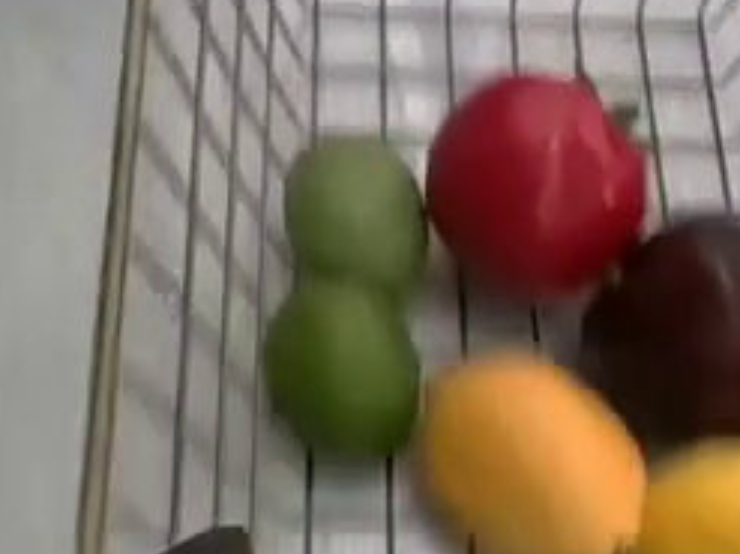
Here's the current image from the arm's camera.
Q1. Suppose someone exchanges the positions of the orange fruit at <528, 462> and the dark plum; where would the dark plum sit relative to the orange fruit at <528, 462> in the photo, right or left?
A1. Left.

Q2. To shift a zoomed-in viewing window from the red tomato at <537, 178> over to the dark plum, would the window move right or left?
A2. Right.

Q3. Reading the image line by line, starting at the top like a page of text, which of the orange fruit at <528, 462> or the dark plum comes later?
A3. The orange fruit.

